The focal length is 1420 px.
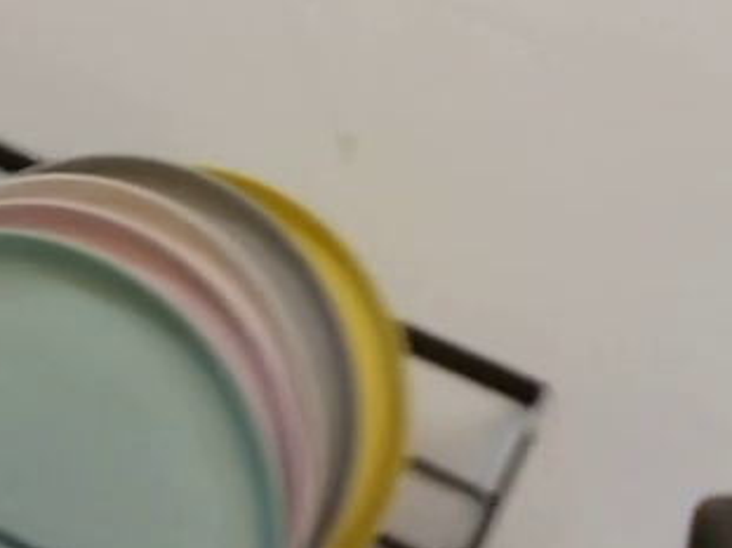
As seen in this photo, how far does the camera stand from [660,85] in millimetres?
504

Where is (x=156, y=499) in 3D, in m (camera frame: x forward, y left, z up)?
(0.391, 0.057, -0.062)

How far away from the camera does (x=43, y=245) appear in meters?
0.383

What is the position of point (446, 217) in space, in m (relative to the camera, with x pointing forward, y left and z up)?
(0.535, -0.030, 0.021)

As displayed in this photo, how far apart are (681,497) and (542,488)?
5.0 centimetres

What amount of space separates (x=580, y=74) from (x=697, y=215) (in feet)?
0.210

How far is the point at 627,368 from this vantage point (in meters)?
0.537

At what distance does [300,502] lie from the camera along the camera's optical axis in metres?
0.409

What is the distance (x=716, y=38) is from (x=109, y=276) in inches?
9.19

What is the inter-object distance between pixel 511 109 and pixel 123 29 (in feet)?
0.500

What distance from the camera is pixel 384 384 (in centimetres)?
47.3

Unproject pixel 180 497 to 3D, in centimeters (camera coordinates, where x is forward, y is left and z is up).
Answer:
(39.1, 5.1, -6.2)

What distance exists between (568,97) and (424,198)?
0.211 ft

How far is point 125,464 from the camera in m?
0.389

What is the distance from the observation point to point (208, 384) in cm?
38.6

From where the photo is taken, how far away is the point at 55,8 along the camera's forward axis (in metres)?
0.548

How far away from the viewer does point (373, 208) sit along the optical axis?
54.1cm

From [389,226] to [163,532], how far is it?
0.610ft
